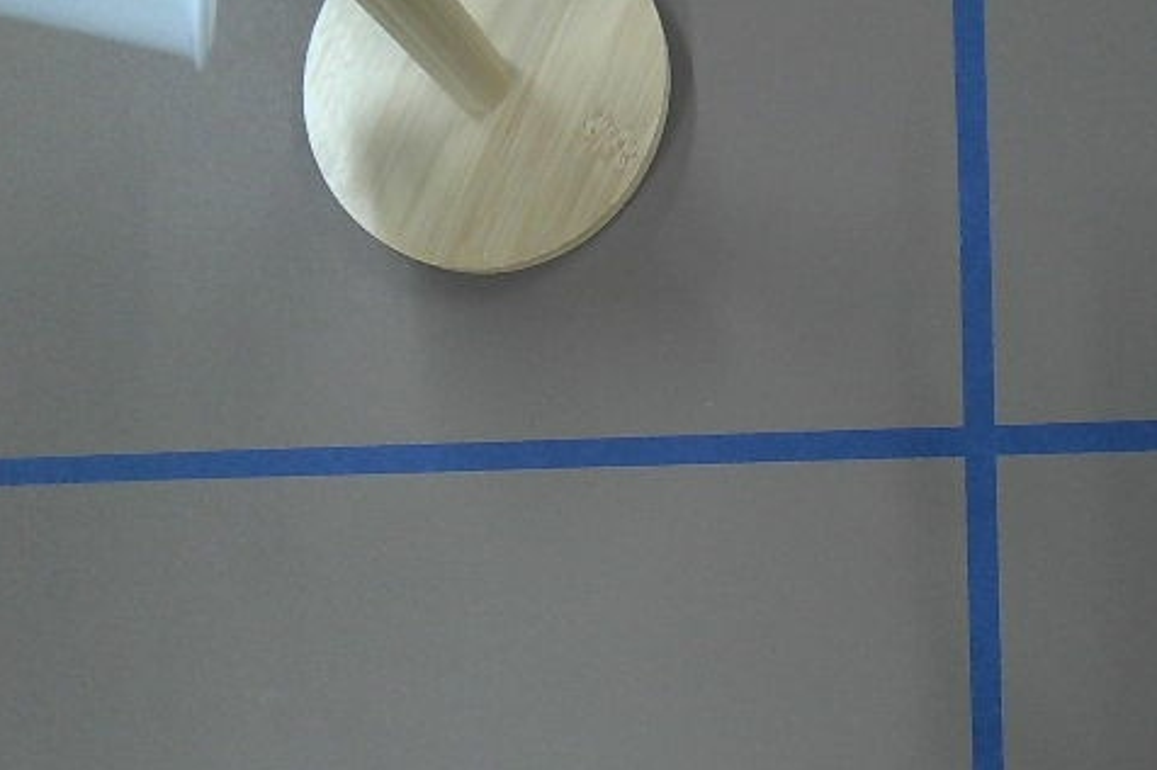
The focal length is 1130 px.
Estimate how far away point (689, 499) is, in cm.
38.4
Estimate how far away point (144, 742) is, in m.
0.41
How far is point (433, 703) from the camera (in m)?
0.40
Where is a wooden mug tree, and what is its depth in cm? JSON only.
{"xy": [487, 54], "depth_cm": 35.5}
